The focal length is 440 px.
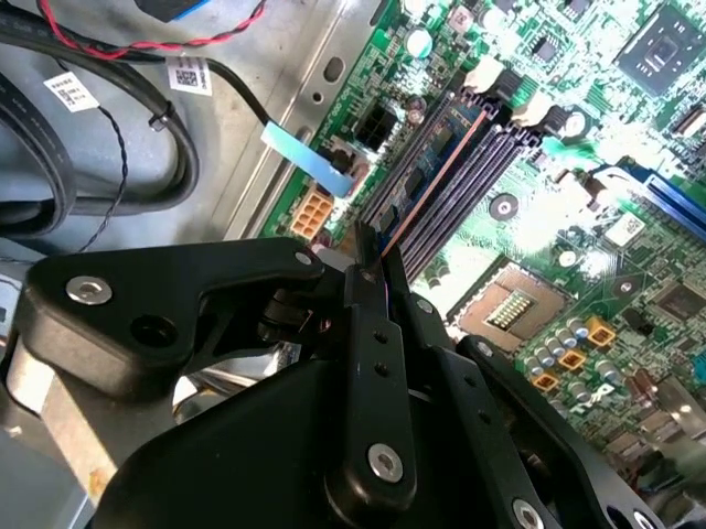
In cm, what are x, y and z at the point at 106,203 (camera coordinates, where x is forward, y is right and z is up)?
(17.9, -10.1, 2.5)

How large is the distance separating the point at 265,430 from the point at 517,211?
0.485 ft

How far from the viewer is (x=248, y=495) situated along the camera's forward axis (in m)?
0.06

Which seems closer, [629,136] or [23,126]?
[23,126]

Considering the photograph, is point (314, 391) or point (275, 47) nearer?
point (314, 391)

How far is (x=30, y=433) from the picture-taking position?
73 mm

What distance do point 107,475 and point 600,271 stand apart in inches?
7.95

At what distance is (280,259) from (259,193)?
0.09 metres

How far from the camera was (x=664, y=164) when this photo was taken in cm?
17.0

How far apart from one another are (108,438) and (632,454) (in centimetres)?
28.9

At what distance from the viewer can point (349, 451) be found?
0.06 meters

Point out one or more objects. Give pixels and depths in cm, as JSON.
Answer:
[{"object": "ram", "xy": [425, 187], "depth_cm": 16.7}]

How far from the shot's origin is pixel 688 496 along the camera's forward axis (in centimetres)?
19.1

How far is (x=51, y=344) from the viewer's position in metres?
0.06

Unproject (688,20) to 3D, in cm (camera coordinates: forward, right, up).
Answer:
(14.4, 11.2, 8.1)

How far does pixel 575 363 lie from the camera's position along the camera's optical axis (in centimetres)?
21.7

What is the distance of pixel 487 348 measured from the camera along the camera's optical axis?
11.8cm
